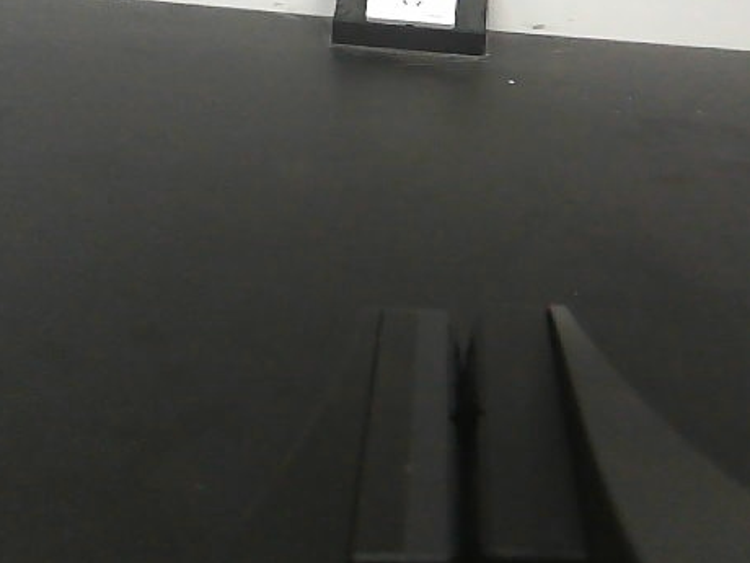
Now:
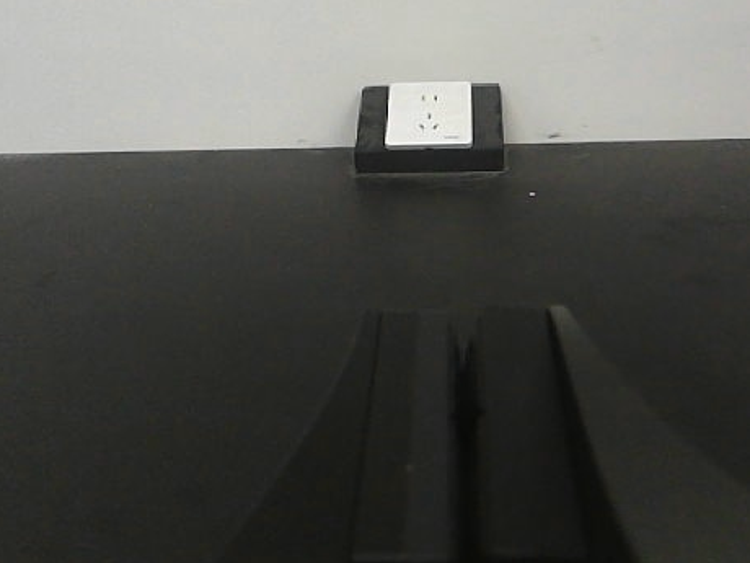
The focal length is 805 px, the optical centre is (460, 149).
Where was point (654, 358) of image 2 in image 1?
[619, 252]
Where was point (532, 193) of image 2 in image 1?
[511, 81]
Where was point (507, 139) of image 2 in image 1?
[491, 25]
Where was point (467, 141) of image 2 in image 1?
[449, 22]
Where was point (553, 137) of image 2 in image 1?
[537, 28]
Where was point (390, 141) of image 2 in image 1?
[371, 13]
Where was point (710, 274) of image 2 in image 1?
[681, 178]
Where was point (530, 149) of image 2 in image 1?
[513, 37]
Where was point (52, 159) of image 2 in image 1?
out of view
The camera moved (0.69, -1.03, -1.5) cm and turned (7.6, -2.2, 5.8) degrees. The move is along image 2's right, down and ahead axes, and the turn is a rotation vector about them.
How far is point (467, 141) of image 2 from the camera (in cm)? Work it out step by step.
Match in image 1: (449, 22)
Lens distortion: small
With the camera's turn undone = (449, 22) rotated by (-7.6, 2.2, -5.8) degrees = (473, 130)
Shift in y = 130 - 141 = -11 px
Pixels from centre = 130 - 149 = -19 px
Depth = (focal length * move down - pixels from centre * move ahead) / shift = (805 * (-1.03) - (-19) * (-1.5)) / (-11) = (-829.15 - 28.5) / (-11) = -857.65 / (-11) = 78.0 cm
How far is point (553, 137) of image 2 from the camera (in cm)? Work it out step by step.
Match in image 1: (537, 28)
Lens distortion: small
With the camera's turn undone = (537, 28) rotated by (-7.6, 2.2, -5.8) degrees = (560, 127)
Shift in y = 127 - 137 = -10 px
Pixels from centre = 127 - 149 = -22 px
Depth = (focal length * move down - pixels from centre * move ahead) / shift = (805 * (-1.03) - (-22) * (-1.5)) / (-10) = (-829.15 - 33) / (-10) = -862.15 / (-10) = 86.2 cm
